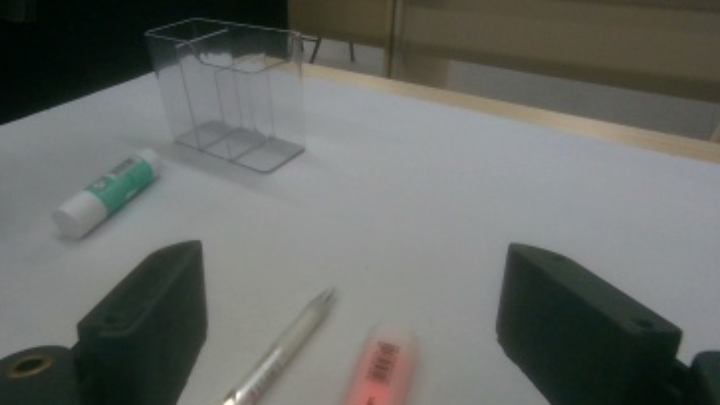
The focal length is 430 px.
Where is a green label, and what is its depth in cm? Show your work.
Position in the image: (116, 187)
Opposite edges: (113, 171), (133, 196)
Size in the image = sqrt((133 - 113)^2 + (196 - 171)^2) = 32 px
True size ≈ 2.3 cm
Distance from the camera = focal length * true size / size in the image = 430 * 2.3 / 32 = 30.9 cm
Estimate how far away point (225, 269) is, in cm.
28.0
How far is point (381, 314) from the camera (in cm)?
24.5
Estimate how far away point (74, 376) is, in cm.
6.1
